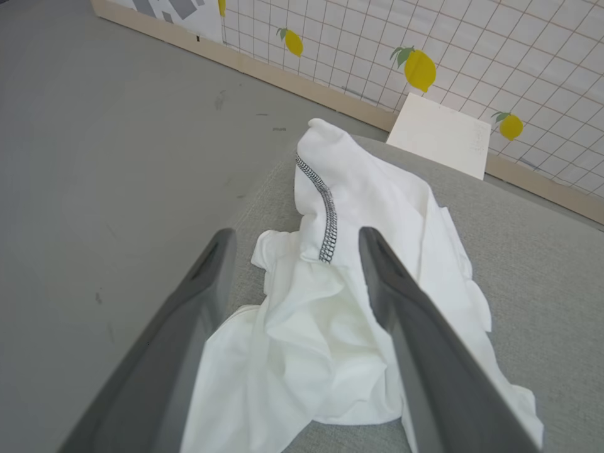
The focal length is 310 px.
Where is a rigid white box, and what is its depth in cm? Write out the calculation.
Position in the image: (440, 136)
Edges: (398, 117), (487, 152)
Apparent size = √((487 - 398)² + (152 - 117)²) = 96 px
Actual size ≈ 21.7 cm
Depth = focal length × actual size / apparent size = 310 × 21.7 / 96 = 70.1 cm
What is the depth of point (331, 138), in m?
0.258
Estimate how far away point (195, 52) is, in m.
1.010
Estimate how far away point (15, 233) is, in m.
0.655
